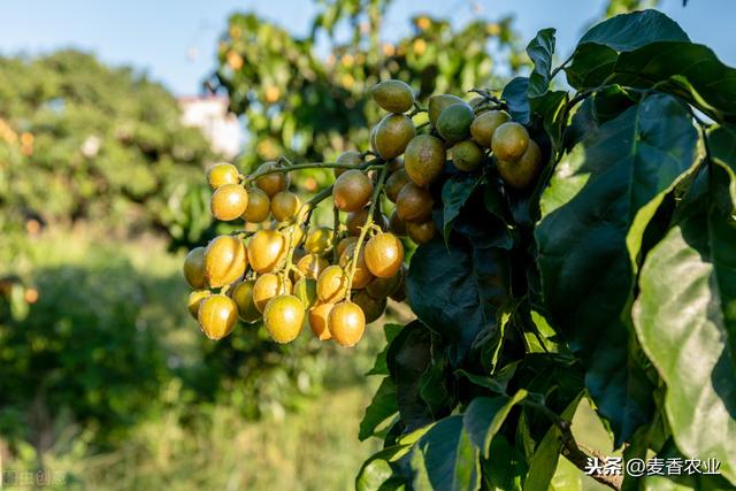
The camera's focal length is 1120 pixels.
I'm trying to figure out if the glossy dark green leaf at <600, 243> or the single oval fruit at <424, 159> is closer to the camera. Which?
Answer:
The glossy dark green leaf
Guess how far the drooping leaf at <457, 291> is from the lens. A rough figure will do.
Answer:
54 centimeters
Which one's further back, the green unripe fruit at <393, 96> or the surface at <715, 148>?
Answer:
The green unripe fruit at <393, 96>
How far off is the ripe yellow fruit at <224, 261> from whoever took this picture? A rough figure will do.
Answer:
56 centimeters
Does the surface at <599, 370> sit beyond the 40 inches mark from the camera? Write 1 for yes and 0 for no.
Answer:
0
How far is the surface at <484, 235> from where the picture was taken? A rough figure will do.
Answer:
53 centimeters
